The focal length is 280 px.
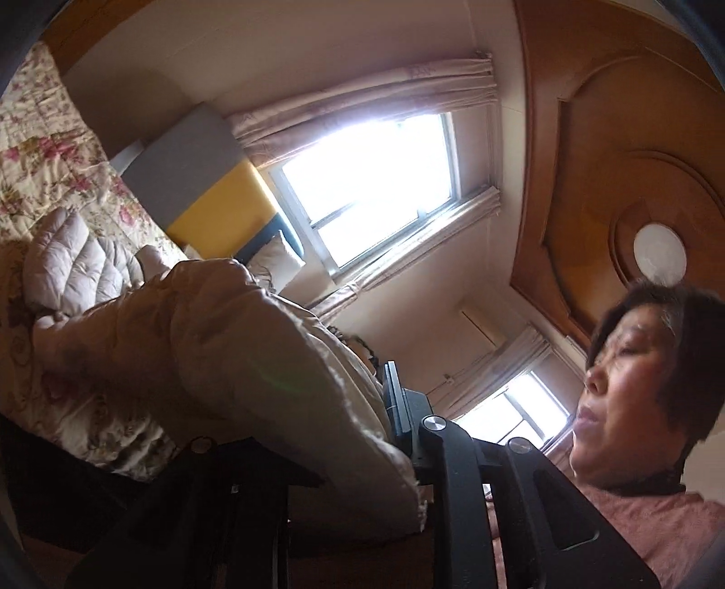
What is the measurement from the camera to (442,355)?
3.444 metres

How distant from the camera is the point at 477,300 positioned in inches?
141.53

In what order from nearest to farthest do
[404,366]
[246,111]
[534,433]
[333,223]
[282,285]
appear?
[246,111]
[282,285]
[333,223]
[534,433]
[404,366]

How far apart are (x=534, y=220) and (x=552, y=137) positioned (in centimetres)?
90.7

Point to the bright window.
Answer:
(376, 181)

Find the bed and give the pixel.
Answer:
(55, 150)

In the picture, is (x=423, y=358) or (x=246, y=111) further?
(x=423, y=358)

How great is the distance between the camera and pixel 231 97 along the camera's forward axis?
1052 mm

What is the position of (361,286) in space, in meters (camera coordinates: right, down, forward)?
(-0.009, -0.137, 2.291)

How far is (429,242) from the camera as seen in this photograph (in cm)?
240.0

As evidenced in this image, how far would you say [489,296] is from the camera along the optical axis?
140.14 inches

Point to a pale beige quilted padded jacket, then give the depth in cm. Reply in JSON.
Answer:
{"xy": [190, 345], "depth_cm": 8.3}

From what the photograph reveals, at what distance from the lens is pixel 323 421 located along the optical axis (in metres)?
0.072

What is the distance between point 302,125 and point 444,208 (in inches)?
63.43

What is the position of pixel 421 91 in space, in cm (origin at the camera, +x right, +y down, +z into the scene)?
(38.5, -138.7, 141.8)

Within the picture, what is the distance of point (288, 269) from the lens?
1573 mm

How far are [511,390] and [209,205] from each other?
3.527 metres

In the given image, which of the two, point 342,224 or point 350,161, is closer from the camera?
point 350,161

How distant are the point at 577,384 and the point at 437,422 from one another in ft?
12.336

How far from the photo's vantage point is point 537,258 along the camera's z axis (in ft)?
8.227
